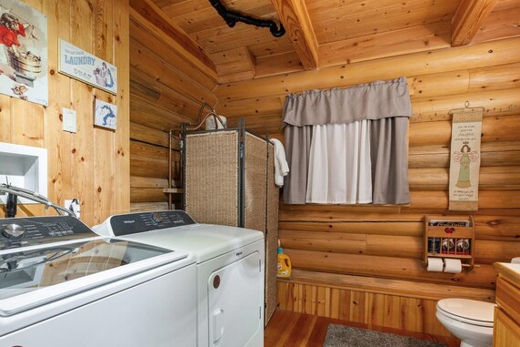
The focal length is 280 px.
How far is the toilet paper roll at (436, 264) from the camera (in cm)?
230.9
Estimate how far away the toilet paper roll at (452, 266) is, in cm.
227.1
